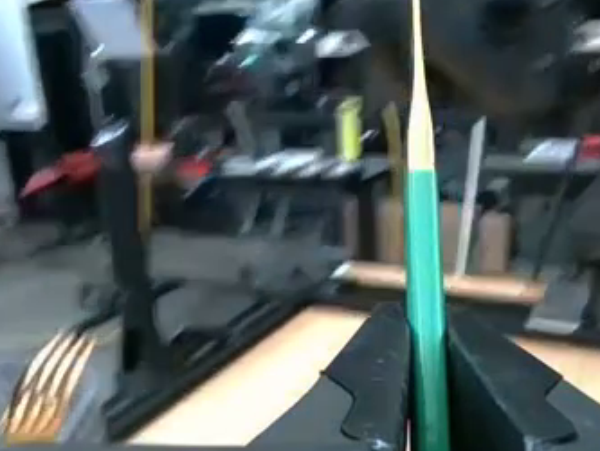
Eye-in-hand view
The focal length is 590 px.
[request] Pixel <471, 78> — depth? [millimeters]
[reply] roughly 224 millimeters
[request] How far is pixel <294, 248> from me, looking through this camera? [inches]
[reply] roughly 139.7 inches
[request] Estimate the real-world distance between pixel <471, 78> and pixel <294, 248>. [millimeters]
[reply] roughly 3332 millimeters
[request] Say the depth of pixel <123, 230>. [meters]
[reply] roughly 2.304 meters
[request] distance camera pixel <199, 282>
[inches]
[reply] roughly 144.0 inches
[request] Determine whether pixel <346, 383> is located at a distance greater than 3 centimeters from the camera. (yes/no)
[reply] yes
